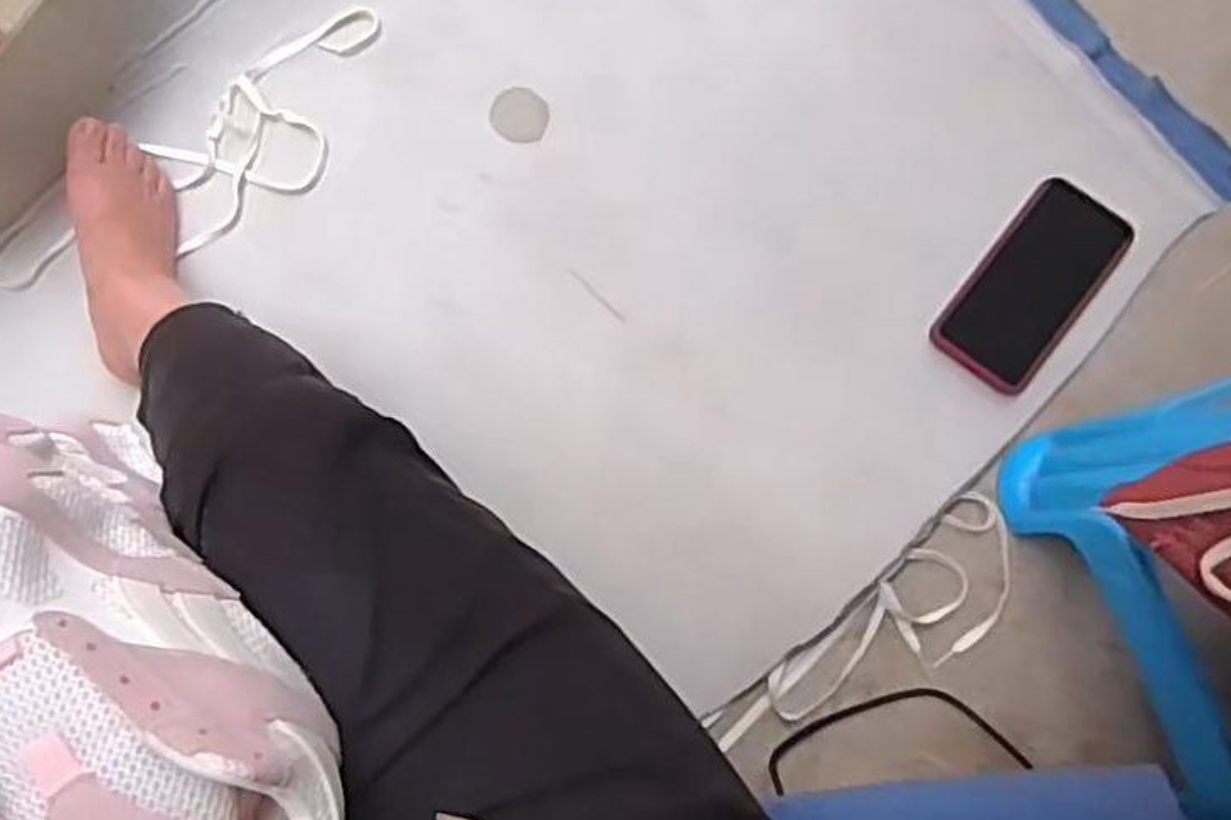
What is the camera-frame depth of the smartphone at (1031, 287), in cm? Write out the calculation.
Edges: (1096, 199), (966, 371)
Actual size across the line of sight ~ 16.4 cm
Apparent size = sqrt((1096 - 966)**2 + (371 - 199)**2) = 216 px
Focal length ~ 980 px
Distance from the camera = focal length * actual size / apparent size = 980 * 16.4 / 216 = 74.4 cm
